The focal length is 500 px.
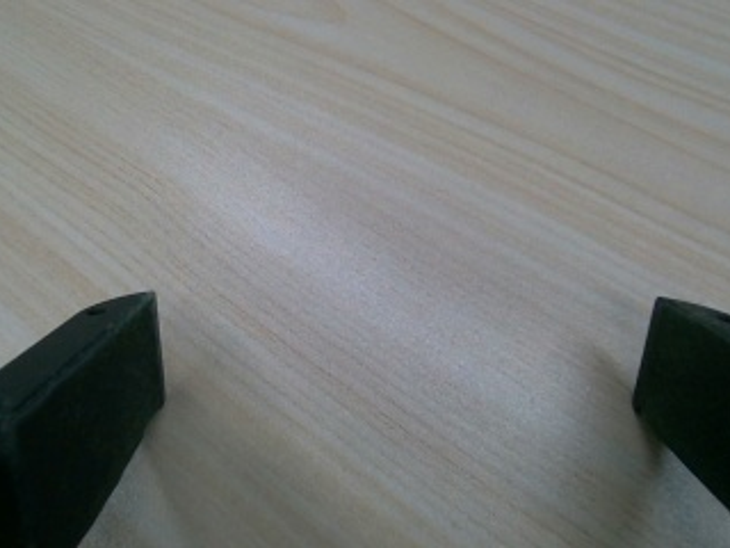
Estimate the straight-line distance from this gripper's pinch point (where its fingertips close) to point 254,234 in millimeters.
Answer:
34

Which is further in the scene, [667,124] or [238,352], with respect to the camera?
[667,124]

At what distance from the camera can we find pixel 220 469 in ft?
0.30

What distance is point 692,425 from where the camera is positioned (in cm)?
7.6

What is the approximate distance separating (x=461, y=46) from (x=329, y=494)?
4.94 inches

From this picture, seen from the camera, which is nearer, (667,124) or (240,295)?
(240,295)

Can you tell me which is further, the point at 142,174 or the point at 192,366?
the point at 142,174

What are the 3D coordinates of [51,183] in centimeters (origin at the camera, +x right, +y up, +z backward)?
(-7.7, 2.2, -11.9)

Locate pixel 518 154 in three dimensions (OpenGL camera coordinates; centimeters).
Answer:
(3.9, 3.1, -12.7)

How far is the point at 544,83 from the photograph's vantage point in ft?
0.46

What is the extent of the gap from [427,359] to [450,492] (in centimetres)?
2.5

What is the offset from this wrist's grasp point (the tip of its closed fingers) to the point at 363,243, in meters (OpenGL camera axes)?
(-0.005, 0.014, -0.001)

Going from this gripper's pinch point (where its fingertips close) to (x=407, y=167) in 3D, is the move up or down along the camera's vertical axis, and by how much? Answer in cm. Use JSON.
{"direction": "up", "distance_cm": 3.3}

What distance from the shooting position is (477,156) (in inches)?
4.99

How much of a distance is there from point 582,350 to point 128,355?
8.6cm

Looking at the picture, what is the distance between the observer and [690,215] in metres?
0.12

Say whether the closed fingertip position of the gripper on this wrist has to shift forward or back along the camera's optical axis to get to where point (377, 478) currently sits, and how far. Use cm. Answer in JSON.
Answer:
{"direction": "back", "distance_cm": 2.2}

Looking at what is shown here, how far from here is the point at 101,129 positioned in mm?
127

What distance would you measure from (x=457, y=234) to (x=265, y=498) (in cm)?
6.9

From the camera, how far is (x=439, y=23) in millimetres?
150

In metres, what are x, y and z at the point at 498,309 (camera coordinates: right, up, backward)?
(0.029, -0.008, -0.108)

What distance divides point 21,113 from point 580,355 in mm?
152

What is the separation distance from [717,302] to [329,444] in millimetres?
89

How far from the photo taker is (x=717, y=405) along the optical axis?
71mm

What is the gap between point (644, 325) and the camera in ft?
0.35
